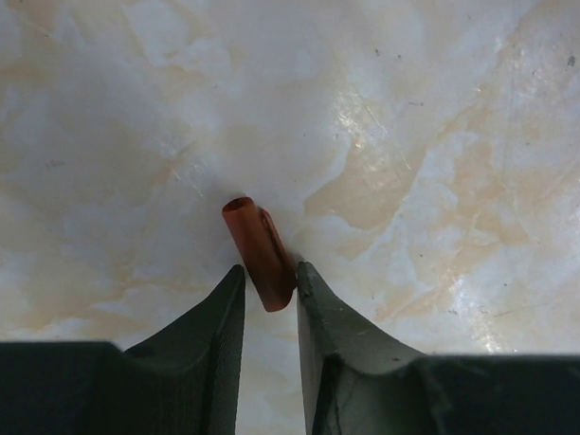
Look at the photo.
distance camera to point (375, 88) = 122 millimetres
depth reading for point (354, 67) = 119 millimetres
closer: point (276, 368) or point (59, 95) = Point (59, 95)
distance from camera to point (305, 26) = 114 millimetres
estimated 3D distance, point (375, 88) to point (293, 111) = 25 millimetres
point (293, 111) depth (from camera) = 124 millimetres
